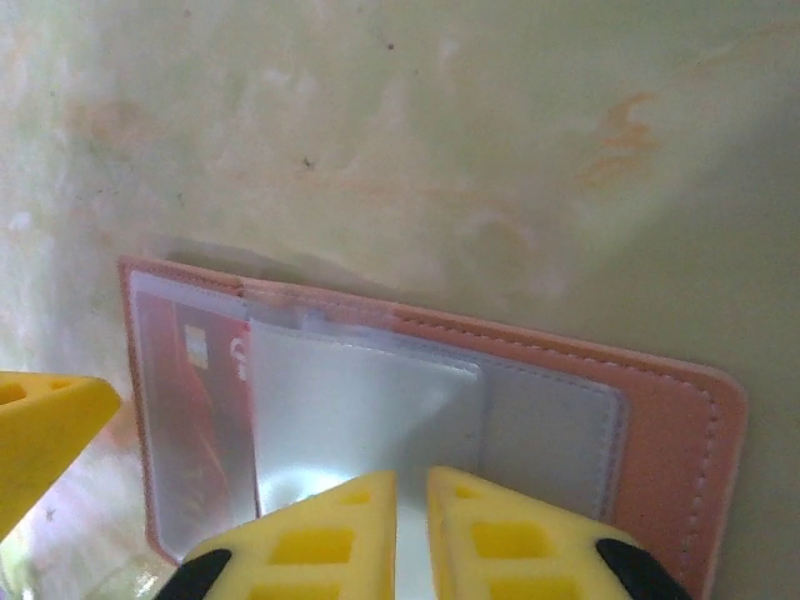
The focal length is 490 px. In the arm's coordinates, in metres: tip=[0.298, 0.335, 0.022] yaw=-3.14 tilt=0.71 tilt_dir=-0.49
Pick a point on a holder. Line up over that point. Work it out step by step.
Holder: pixel (675, 414)
Where the gripper would land: (436, 474)
Offset right in the image ≈ 0.042 m
Offset up in the image ≈ 0.022 m
Image right, in the arm's axes = (cos(yaw), sin(yaw)) = (cos(-3.14), sin(-3.14)) = (-1.000, -0.002)
Image up, in the arm's axes = (-sin(yaw), cos(yaw)) = (0.002, -1.000)
Move = offset right × image right + offset up × image up = 0.042 × (-1.000, -0.002) + 0.022 × (0.002, -1.000) = (-0.042, -0.022) m
Target = tip + move = (0.298, 0.335) + (-0.042, -0.022) = (0.256, 0.313) m
Distance to move = √((-0.042)² + (-0.022)²) = 0.047 m
Already lined up (within 0.02 m)? 0.047 ≥ 0.02, so no
